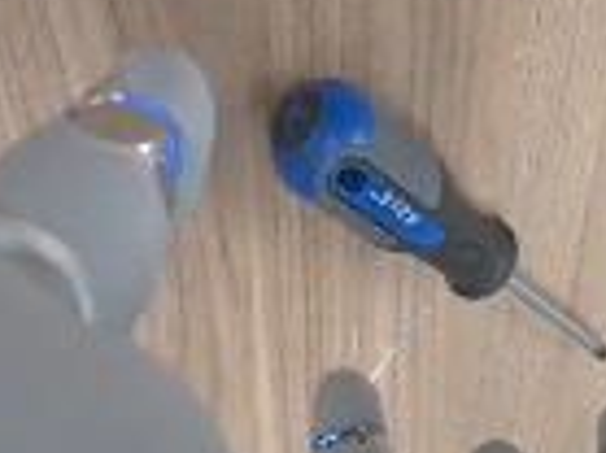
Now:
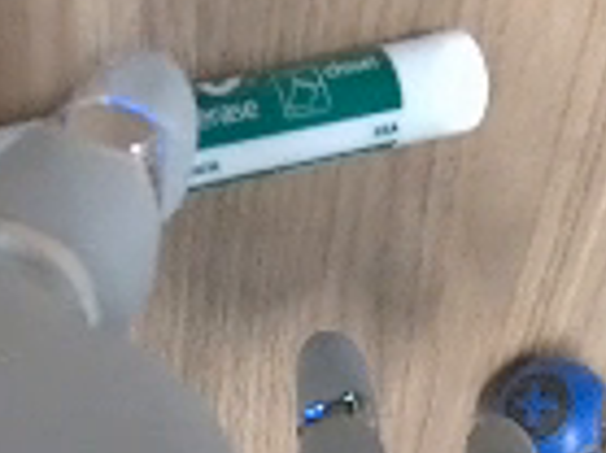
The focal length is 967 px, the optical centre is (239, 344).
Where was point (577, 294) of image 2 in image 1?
[342, 11]
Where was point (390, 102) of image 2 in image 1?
out of view
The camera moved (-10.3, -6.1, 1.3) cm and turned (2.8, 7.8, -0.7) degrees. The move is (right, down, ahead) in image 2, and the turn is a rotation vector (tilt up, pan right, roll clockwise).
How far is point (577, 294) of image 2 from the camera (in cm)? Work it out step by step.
In image 1: (342, 11)
Lens distortion: small, but non-square pixels can throw off triangulation
Depth by eye ≈ 27.0 cm
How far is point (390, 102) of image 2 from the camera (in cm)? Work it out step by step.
In image 1: out of view, so can't triangulate
Depth by eye ≈ 17.6 cm
